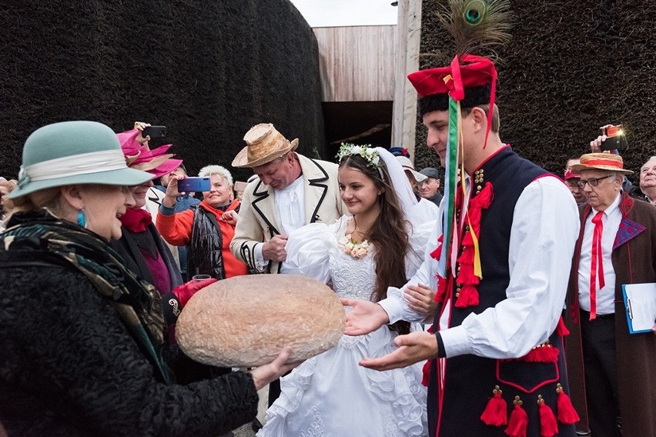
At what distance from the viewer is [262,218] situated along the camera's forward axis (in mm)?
3660

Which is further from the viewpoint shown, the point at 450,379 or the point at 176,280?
the point at 176,280

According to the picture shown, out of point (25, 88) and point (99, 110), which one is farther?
point (99, 110)

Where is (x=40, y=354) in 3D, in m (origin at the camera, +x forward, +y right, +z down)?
(1.14, -0.64, 0.30)

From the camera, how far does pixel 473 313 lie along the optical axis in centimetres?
166

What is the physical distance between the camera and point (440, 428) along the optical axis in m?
1.86

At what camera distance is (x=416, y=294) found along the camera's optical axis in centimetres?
220

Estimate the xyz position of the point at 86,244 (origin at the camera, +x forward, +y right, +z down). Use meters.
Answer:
(1.29, -0.61, 0.07)

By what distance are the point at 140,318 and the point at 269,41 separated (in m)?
12.4

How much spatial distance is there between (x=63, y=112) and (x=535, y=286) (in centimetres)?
591

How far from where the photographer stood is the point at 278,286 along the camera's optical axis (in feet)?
4.99

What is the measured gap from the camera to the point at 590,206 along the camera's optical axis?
3.57 metres

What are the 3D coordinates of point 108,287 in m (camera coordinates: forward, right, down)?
(1.24, -0.53, 0.17)

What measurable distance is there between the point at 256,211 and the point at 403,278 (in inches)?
54.4

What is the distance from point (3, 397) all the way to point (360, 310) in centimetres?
137

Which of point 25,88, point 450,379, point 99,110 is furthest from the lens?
point 99,110

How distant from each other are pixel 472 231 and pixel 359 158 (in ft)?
3.97

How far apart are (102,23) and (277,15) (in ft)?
24.2

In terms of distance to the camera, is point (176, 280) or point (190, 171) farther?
point (190, 171)

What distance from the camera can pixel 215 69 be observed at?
1009cm

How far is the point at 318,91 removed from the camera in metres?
16.5

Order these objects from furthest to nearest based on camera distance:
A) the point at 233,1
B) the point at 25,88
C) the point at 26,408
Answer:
1. the point at 233,1
2. the point at 25,88
3. the point at 26,408

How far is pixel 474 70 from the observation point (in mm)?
1805
